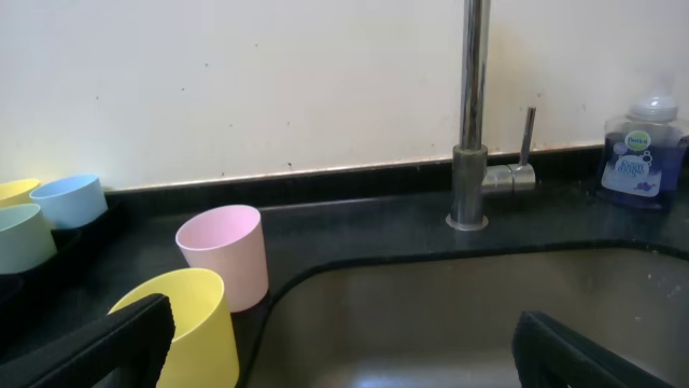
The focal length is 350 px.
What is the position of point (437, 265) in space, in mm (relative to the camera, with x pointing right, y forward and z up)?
(102, 377, -73)

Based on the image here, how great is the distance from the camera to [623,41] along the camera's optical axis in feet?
1.410

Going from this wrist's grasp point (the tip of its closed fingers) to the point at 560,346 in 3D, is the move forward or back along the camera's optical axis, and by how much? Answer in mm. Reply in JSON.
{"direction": "back", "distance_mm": 19}

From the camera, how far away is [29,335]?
1.096 feet

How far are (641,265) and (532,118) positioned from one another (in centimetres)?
18.7

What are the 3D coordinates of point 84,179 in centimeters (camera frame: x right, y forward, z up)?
(-36.3, 49.2, 2.5)

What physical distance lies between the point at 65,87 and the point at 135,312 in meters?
0.520

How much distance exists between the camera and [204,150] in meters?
0.494

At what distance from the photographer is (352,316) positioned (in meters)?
0.396

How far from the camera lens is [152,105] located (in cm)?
46.8

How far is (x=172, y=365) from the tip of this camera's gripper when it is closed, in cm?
16.3

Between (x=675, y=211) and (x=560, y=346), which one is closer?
(x=560, y=346)

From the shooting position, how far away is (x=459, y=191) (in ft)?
1.318

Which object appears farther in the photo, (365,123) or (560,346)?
(365,123)

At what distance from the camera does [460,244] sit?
1.262ft

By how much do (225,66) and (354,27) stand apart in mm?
169

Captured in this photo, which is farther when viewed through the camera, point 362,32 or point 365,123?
point 365,123

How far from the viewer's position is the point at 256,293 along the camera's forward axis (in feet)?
1.100

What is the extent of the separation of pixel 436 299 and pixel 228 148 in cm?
33.5

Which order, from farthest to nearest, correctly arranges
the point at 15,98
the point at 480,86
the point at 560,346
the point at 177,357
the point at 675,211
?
the point at 15,98
the point at 675,211
the point at 480,86
the point at 177,357
the point at 560,346

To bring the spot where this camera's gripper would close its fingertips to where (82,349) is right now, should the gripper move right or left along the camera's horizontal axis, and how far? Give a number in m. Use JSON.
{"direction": "left", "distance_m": 0.050}

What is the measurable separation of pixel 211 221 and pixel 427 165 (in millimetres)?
287

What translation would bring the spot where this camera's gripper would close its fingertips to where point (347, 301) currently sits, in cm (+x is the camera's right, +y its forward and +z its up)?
(0.5, 29.0, -7.9)

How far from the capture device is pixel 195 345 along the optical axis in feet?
0.698

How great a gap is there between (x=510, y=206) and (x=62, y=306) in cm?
51.9

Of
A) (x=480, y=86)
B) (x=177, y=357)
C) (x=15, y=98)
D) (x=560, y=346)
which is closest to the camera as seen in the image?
(x=560, y=346)

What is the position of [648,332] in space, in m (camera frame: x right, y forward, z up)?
(0.301, 0.345, -0.133)
